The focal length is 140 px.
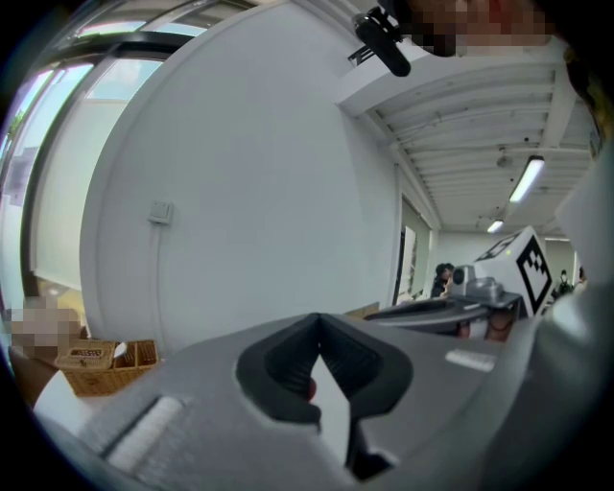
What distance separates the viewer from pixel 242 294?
60.5 centimetres

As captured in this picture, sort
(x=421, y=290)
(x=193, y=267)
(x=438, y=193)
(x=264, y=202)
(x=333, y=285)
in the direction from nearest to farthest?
(x=193, y=267) < (x=264, y=202) < (x=333, y=285) < (x=438, y=193) < (x=421, y=290)

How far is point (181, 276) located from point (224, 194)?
378mm

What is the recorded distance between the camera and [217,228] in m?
0.532

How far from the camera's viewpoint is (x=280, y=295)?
0.726 metres

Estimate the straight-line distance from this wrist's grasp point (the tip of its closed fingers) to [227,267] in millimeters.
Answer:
585

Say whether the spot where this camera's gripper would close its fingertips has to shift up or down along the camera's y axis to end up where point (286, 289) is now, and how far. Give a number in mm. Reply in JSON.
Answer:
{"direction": "down", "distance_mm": 188}

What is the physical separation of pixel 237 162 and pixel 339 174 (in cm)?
66.8

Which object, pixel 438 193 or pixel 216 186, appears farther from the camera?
pixel 438 193

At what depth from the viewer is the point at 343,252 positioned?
1.021m

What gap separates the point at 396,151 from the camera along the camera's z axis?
133.1 cm

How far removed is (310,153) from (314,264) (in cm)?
66.9

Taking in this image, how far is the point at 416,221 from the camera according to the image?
281.9 cm

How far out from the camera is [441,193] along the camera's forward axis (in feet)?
7.279

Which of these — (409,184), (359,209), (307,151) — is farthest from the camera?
(409,184)

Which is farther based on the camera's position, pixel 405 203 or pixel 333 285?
pixel 405 203

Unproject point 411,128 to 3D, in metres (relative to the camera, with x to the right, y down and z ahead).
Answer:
(1.094, -1.268, 1.141)

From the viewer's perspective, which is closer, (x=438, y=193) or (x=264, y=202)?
(x=264, y=202)

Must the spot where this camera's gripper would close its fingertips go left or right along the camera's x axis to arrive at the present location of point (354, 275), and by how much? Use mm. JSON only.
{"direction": "right", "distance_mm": 339}

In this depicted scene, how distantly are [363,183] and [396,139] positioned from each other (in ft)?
3.228

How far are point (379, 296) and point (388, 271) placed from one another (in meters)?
0.311

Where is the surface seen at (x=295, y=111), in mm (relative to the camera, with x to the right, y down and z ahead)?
(-94, -813, 698)

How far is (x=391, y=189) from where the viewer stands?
1.526m

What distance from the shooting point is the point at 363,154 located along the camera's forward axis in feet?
3.704

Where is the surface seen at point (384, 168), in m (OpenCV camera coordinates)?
(0.803, -0.839, 1.388)

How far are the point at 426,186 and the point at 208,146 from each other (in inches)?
126.13

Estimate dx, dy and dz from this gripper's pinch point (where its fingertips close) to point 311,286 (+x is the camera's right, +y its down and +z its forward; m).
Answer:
(-0.008, 0.201, 0.743)
